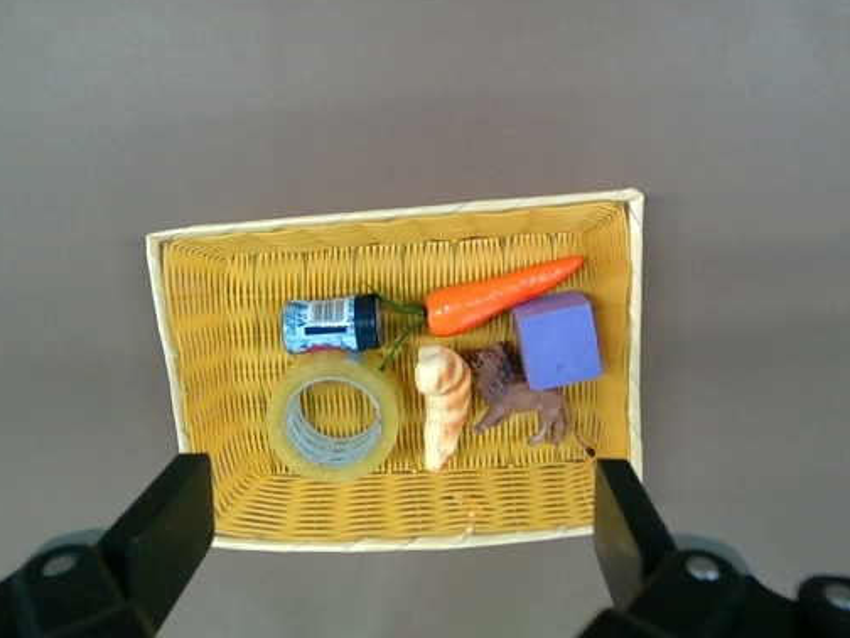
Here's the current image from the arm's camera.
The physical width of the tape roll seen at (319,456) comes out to one hundred ten millimetres.
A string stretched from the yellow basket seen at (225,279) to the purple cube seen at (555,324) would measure two hundred eighty-eight millimetres.
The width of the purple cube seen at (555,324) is sixty millimetres.
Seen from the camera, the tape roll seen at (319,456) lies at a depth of five hundred sixty-two millimetres.
